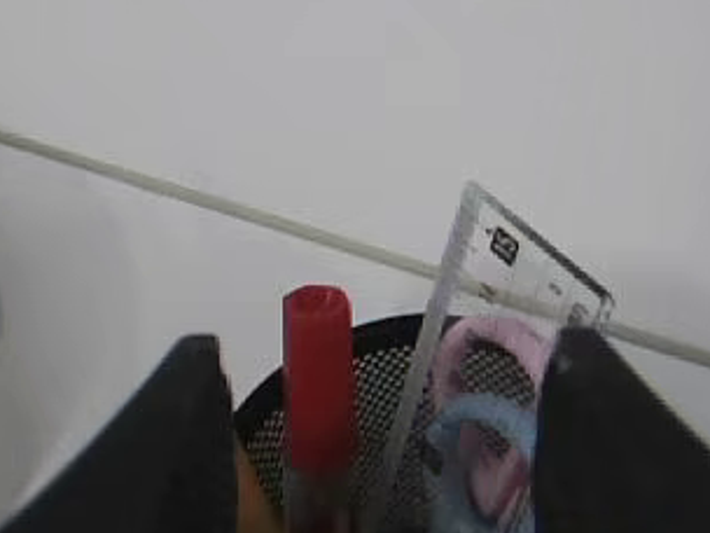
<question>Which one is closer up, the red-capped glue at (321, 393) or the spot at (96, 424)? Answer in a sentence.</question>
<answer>Looking at the red-capped glue at (321, 393) and the spot at (96, 424), what sits nearer the lens is the red-capped glue at (321, 393).</answer>
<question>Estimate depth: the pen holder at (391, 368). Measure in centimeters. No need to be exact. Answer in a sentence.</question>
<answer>Judging by eye, the pen holder at (391, 368) is 22 centimeters from the camera.</answer>
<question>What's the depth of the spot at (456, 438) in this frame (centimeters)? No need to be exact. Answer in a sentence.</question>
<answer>The z-distance from the camera to the spot at (456, 438) is 20 centimeters.</answer>
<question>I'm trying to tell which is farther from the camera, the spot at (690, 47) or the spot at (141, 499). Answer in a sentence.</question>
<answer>Comparing how far the spot at (690, 47) and the spot at (141, 499) are from the camera, the farther is the spot at (690, 47).</answer>
